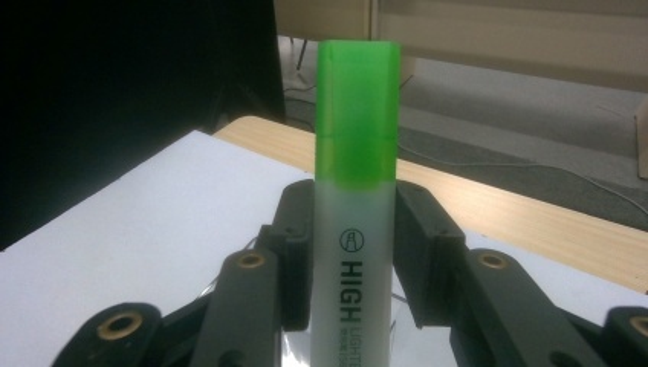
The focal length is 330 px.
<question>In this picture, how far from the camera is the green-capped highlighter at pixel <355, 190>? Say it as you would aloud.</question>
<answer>Eight centimetres.</answer>
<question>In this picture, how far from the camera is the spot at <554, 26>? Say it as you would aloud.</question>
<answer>One hundred eighteen centimetres.</answer>
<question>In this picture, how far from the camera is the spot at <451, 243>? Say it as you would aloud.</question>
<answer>Seven centimetres.</answer>
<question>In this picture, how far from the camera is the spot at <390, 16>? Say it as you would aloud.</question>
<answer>One hundred forty-nine centimetres.</answer>
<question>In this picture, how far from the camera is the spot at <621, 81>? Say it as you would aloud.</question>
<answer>One hundred sixteen centimetres.</answer>
